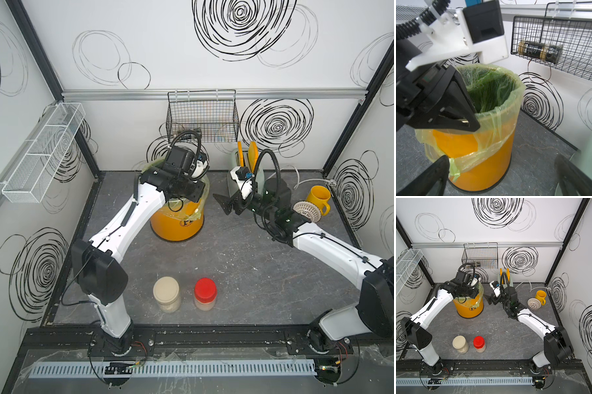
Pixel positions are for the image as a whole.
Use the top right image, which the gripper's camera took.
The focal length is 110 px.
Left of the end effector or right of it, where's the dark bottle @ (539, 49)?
right
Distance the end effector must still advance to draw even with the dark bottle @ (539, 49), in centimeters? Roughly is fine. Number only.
23
